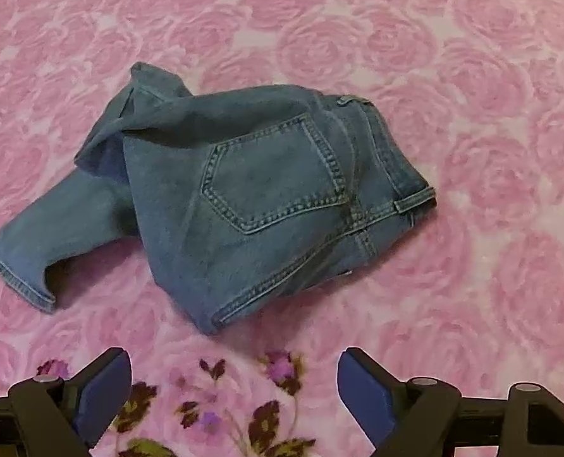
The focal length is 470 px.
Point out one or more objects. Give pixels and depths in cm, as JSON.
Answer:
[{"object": "pink bedspread", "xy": [549, 125], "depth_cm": 49.7}]

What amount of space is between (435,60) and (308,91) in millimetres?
207

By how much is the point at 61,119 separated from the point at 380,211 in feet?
1.78

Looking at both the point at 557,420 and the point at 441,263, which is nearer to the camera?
the point at 557,420

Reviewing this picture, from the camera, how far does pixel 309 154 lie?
0.44 metres

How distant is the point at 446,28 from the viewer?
23.49 inches

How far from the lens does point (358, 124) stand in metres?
0.49

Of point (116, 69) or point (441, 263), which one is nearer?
point (441, 263)

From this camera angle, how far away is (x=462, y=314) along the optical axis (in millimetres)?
423

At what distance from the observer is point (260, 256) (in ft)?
1.33

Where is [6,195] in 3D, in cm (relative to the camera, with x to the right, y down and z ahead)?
(-43.1, -5.7, 65.2)

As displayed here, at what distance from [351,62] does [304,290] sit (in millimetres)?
334

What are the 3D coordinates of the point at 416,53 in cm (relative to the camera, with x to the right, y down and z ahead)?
(18.4, -23.4, 58.7)

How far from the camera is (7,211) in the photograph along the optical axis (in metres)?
0.63

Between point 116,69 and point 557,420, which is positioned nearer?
point 557,420

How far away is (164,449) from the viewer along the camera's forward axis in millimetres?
422

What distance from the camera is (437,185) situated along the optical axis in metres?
0.50

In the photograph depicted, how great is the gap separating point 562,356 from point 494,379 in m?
0.07
